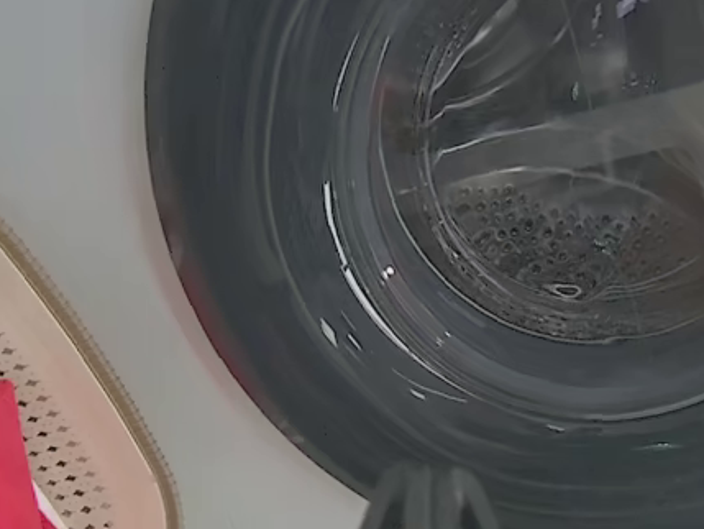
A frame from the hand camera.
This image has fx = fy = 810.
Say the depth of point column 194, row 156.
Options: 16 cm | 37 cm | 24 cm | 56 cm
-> 37 cm
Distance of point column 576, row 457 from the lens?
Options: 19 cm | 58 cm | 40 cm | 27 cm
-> 40 cm
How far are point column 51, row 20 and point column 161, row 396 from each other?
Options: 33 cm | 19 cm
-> 19 cm
